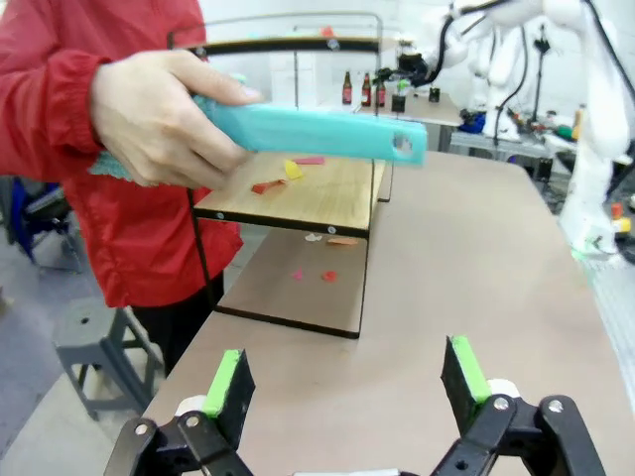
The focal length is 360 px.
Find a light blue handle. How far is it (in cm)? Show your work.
Pixel: (261, 128)
Edges: (307, 153), (311, 111)
Apparent size = sqrt((311 - 307)^2 + (153 - 111)^2) = 42 px
Actual size ≈ 2.7 cm
Distance = focal length * actual size / apparent size = 360 * 2.7 / 42 = 23.1 cm
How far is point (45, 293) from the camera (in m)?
1.691
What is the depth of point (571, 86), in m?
2.754
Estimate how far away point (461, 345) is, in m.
0.123
